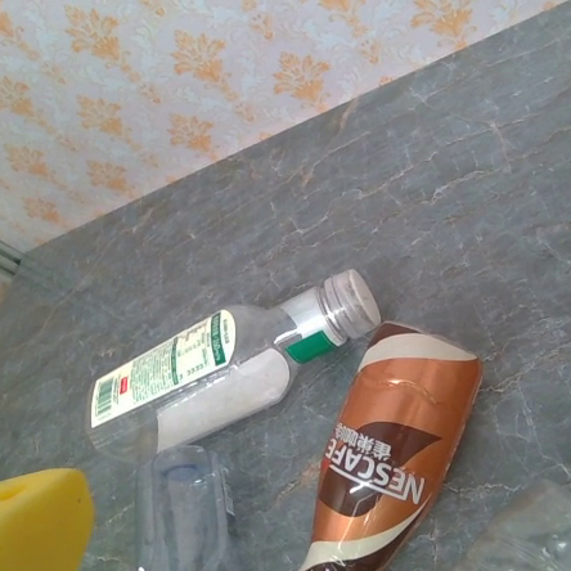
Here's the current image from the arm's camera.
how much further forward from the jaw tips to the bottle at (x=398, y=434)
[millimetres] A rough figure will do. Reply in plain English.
The fingertips would draw even with the bottle at (x=398, y=434) after a forward move of 107 mm.
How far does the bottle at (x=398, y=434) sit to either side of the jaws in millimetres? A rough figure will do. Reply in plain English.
To line the gripper up with the bottle at (x=398, y=434), it needs to move 26 mm to the right.
